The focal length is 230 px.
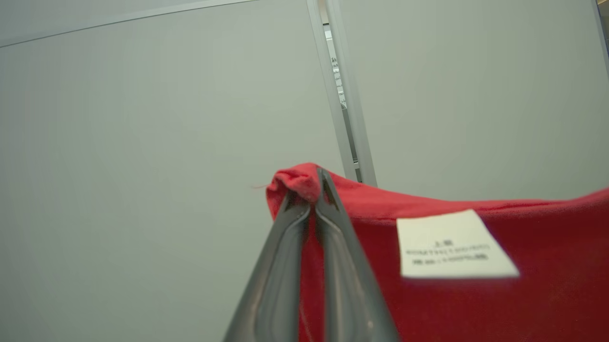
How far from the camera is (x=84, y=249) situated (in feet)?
1.581

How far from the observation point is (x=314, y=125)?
0.599 metres

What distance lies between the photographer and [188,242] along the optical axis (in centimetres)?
52.5

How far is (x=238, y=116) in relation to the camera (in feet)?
1.792

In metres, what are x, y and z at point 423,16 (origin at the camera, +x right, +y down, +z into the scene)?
(0.302, -0.376, 0.586)

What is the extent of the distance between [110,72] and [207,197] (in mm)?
344

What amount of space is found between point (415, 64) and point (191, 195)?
0.657 metres

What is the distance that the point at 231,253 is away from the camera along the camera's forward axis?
21.86 inches

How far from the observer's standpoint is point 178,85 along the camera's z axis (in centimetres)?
50.7

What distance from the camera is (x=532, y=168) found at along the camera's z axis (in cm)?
66.4

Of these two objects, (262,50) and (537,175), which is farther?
(537,175)

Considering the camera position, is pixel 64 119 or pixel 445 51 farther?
pixel 445 51

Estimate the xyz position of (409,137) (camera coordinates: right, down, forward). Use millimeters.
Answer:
(287, -69, 640)

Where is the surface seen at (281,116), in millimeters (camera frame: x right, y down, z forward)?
(-62, -116, 581)

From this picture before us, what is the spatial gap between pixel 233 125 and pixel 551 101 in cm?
83.3

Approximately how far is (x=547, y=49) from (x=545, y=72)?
63mm

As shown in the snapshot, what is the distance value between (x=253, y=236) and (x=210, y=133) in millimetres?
266

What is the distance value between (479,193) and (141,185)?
89.4 centimetres

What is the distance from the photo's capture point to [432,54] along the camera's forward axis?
0.620 meters

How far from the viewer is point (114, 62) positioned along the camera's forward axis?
48.4cm

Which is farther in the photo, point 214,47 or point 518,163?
point 518,163
